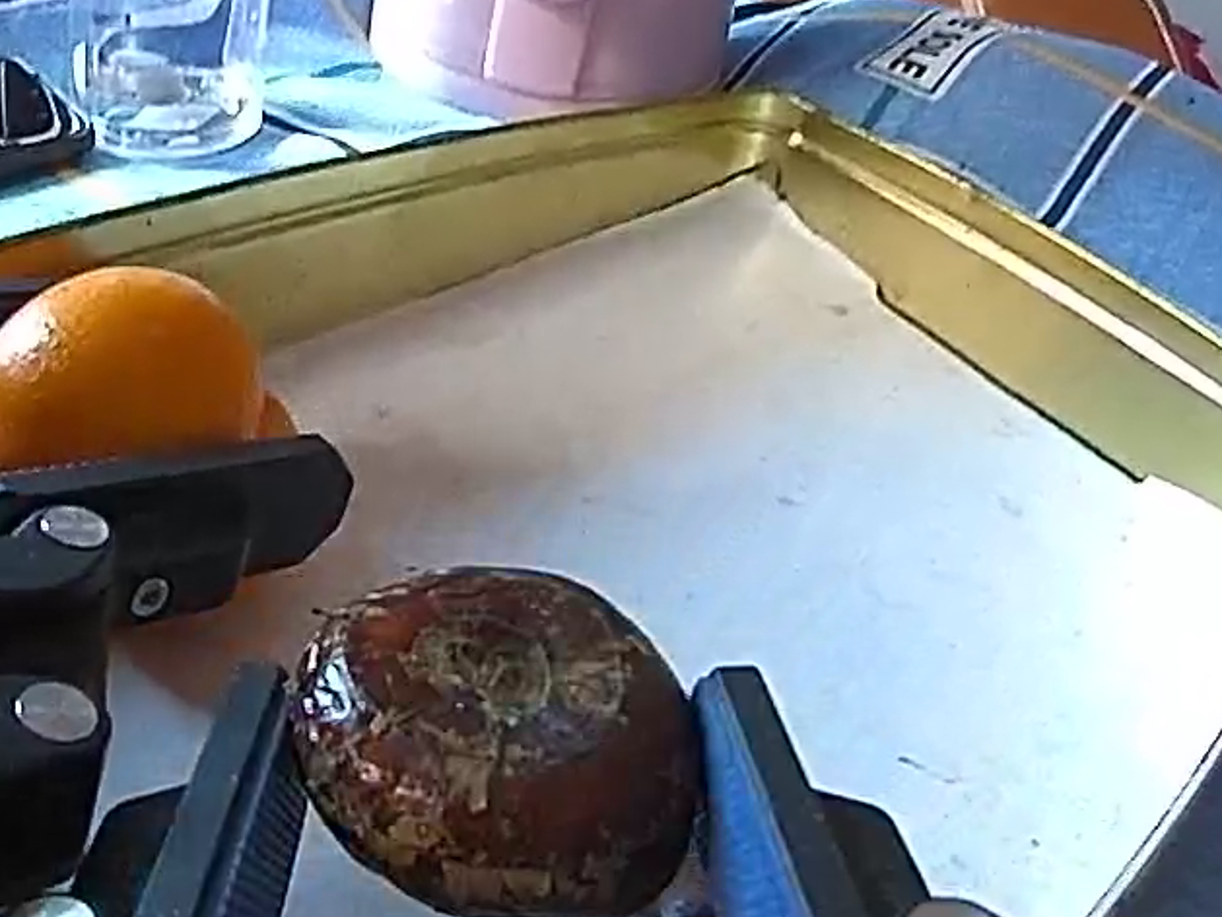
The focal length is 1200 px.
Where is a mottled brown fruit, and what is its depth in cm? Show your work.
Location: (490, 733)
Endpoints: (296, 744), (698, 744)
Size in pixels = 698 − 296 = 402 px
Actual size ≈ 3.7 cm
Depth = focal length × actual size ÷ size in pixels = 1200 × 3.7 ÷ 402 = 11.0 cm
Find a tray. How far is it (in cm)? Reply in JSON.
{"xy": [727, 364], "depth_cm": 28.1}
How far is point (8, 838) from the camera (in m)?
0.085
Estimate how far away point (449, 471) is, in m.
0.237
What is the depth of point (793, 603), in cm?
21.9
